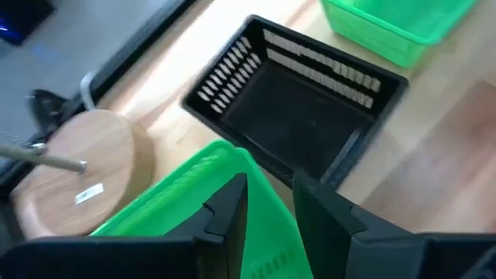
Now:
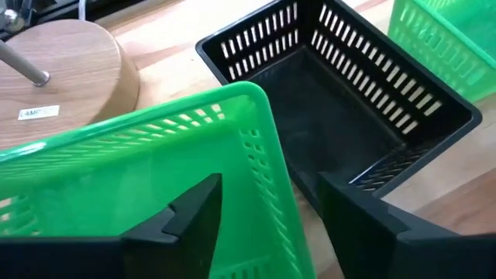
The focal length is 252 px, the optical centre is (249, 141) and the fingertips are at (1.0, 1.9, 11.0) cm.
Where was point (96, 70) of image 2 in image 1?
[115, 146]
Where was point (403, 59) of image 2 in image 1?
[338, 55]
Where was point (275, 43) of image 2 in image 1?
[240, 71]
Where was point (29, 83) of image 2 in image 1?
[73, 174]
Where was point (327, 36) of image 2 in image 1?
[277, 50]
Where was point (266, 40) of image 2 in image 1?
[232, 73]
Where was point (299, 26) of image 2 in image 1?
[254, 49]
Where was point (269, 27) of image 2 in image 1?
[229, 63]
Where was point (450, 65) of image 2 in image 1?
[383, 40]
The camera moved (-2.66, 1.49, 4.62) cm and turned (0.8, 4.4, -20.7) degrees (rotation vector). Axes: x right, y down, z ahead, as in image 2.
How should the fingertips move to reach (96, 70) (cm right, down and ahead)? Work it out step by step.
Match in image 1: (115, 146)
Lens distortion: small
Without the rotation = (115, 146) rotated by (-0.8, -4.4, 20.7) degrees = (96, 96)
Disparity in y = 96 - 70 = 26 px
Pixels from centre = 96 - 141 = -45 px
Depth = (focal length · move down - pixels from centre · move ahead) / disparity = (252 · 1.49 - (-45) · 4.62) / 26 = (375.48 - (-207.9)) / 26 = 583.38 / 26 = 22.4 cm
Right of the camera ≈ -13.8 cm
Down from the camera ≈ -6.4 cm
From the fingertips = (right, down, depth) - fingertips = (-13.8, -6.4, 22.4) - (1.0, 1.9, 11.0) = (-14.8, -8.3, 11.4) cm
If I closed now, would that point be between the fingertips? no
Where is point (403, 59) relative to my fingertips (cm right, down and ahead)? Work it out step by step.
Match in image 1: (338, 55)
Lens distortion: small
Without the rotation = (338, 55) rotated by (-0.8, -4.4, 20.7) degrees = (340, 94)
Disparity in x = 340 - 403 = -63 px
Pixels from centre = 340 - 249 = 91 px
Depth = (focal length · move right - pixels from centre · move ahead) / disparity = (252 · (-2.66) - 91 · 4.62) / (-63) = (-670.32 - 420.42) / (-63) = -1090.74 / (-63) = 17.3 cm
Right of the camera = (x - centre x) · depth / focal length = (403 - 249) · 17.3 / 252 = 10.6 cm
Down from the camera = (y - centre y) · depth / focal length = (59 - 141) · 17.3 / 252 = -5.6 cm
From the fingertips = (right, down, depth) - fingertips = (10.6, -5.6, 17.3) - (1.0, 1.9, 11.0) = (9.6, -7.5, 6.3) cm
If I closed now, would that point be between the fingertips? no
